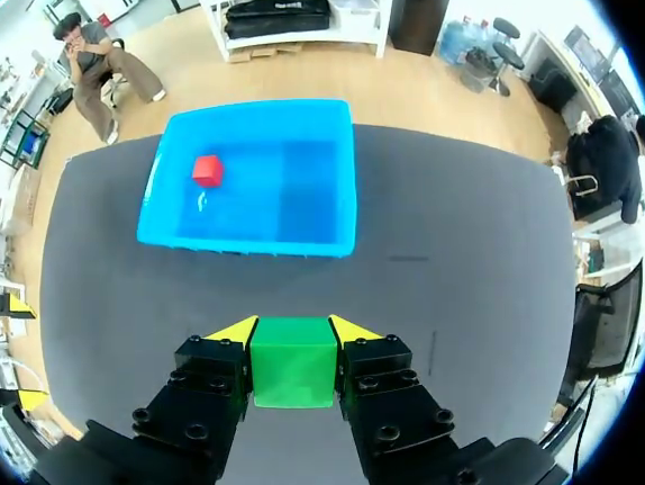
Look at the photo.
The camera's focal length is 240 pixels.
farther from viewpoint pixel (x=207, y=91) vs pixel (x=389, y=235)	pixel (x=207, y=91)
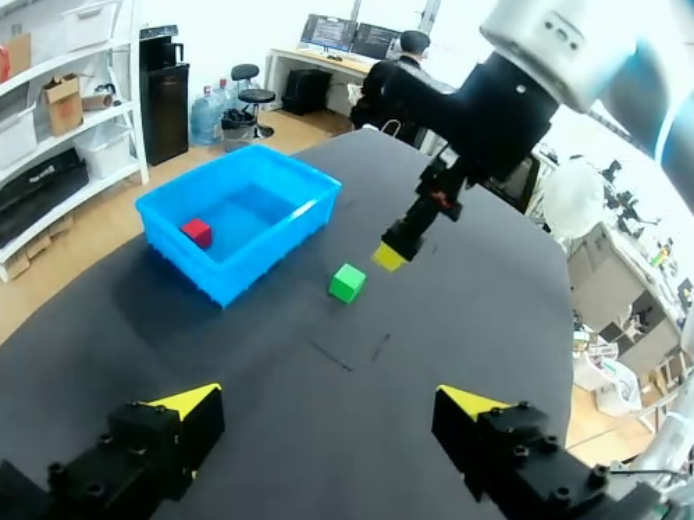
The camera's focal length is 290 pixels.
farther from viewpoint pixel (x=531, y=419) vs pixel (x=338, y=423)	pixel (x=338, y=423)
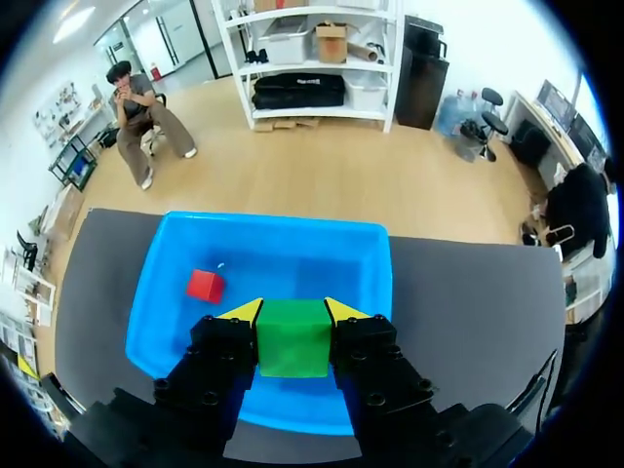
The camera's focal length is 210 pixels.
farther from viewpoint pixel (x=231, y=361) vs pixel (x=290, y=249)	pixel (x=290, y=249)
